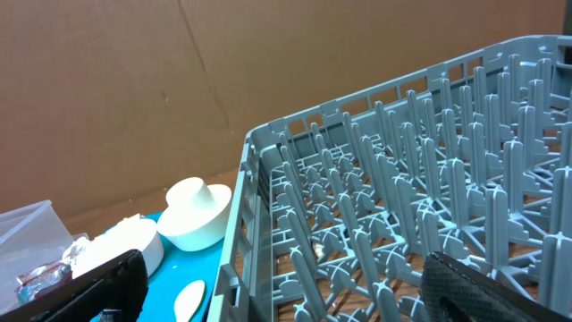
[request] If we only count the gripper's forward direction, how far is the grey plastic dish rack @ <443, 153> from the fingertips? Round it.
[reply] 31 cm
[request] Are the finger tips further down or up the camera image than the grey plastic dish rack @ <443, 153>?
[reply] down
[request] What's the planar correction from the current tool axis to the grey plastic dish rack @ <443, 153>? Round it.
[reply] right: 23 cm, down: 9 cm
